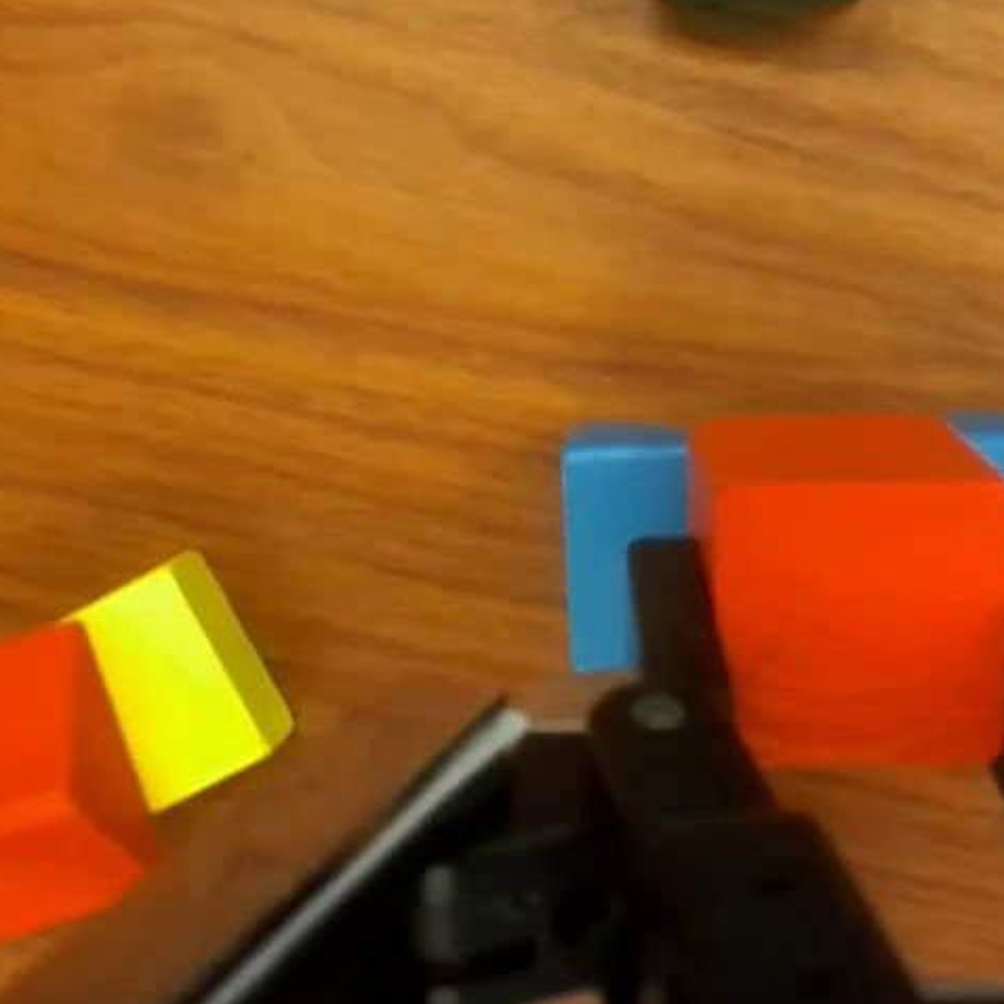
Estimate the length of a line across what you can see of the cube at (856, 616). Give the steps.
True size: about 3.7 cm
Edges: (856, 417), (856, 762)
Size in pixels = 762 - 417 = 345 px
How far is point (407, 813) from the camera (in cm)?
11.1
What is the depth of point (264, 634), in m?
0.213
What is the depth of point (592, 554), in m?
0.178
